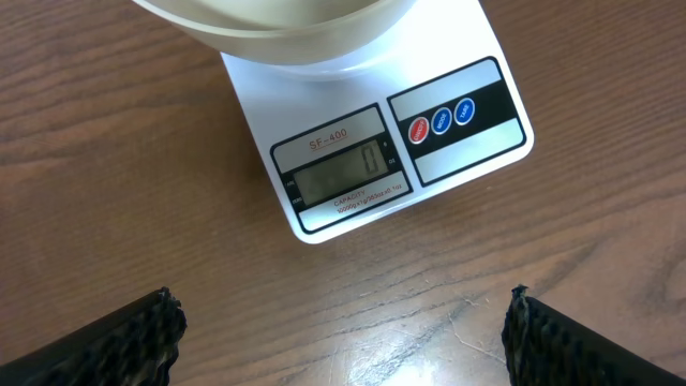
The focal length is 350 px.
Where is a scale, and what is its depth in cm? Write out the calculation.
Position in the image: (387, 122)
Endpoints: (259, 153), (503, 55)
Apparent span = √((503 - 259)² + (153 - 55)²) = 263 px
Actual span ≈ 15.0 cm
Depth = focal length · actual span / apparent span = 350 · 15.0 / 263 = 20.0 cm
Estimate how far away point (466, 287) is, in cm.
20.9
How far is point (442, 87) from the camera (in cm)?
19.8
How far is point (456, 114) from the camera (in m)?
0.199
